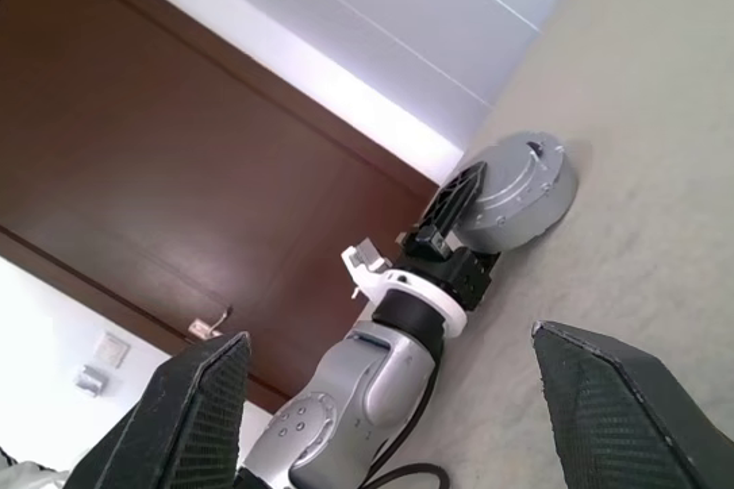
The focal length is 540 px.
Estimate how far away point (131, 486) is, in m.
0.061
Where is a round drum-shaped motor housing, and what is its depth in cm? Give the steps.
Pixel: (531, 181)
Edge pixels: (454, 226), (567, 160)
Size in pixels = sqrt((567 - 454)**2 + (226 - 160)**2) = 131 px
Real size ~ 7.8 cm
Depth = focal length * real size / size in pixels = 540 * 7.8 / 131 = 32.2 cm
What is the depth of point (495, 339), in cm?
30.6
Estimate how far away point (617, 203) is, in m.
0.272
